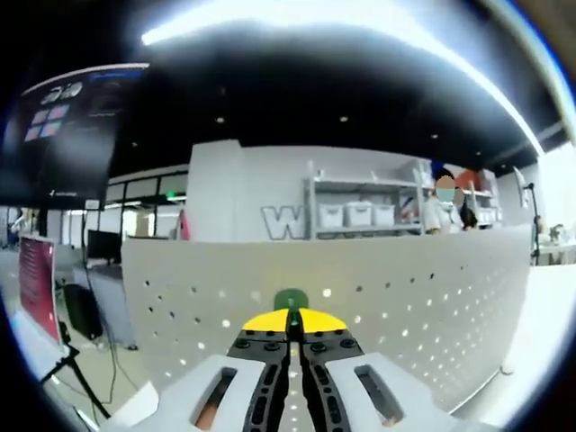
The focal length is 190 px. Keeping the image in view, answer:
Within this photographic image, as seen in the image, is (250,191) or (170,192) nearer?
(250,191)

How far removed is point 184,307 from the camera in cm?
12.7

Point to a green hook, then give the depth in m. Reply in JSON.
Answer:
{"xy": [290, 300], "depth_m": 0.124}

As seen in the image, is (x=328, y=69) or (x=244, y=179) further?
(x=244, y=179)

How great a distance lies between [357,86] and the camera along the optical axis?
172.5 cm

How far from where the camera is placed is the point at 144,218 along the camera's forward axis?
307.2cm

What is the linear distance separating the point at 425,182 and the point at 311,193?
5.360 ft

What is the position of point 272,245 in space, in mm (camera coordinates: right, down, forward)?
(-13, 17, 133)

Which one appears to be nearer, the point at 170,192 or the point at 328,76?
the point at 328,76

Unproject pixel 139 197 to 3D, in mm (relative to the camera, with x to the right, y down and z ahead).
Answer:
(-3175, -484, 3096)

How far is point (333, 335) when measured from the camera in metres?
0.071

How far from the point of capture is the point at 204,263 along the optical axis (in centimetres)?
13.1

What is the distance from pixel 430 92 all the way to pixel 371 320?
9.362 feet

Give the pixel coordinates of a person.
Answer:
[445, 211]

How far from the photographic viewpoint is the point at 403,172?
102.75 inches

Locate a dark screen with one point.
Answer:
(62, 117)

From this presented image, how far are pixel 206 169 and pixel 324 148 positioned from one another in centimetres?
181.5

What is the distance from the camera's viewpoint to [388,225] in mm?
2099

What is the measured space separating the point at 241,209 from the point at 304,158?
118.9 cm

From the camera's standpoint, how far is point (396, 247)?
0.136 m
